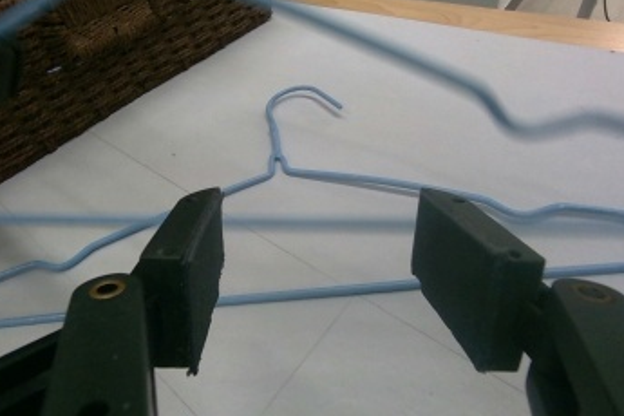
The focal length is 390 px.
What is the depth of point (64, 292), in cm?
23.4
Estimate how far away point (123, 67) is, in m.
0.360
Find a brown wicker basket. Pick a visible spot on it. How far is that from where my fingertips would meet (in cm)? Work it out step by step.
Where the fingertips would meet: pixel (314, 221), depth ≈ 11.2 cm
Brown wicker basket: pixel (132, 31), depth ≈ 34.6 cm
Ahead = object depth - fingertip depth = 34.6 - 11.2 = 23.4 cm
Right of the fingertips ≈ -14.2 cm
Down from the fingertips ≈ -15.4 cm
Distance = √(ahead² + right² + down²) = √(23.4² + (-14.2)² + (-15.4)²) = 31.4 cm
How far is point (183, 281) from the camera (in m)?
0.073
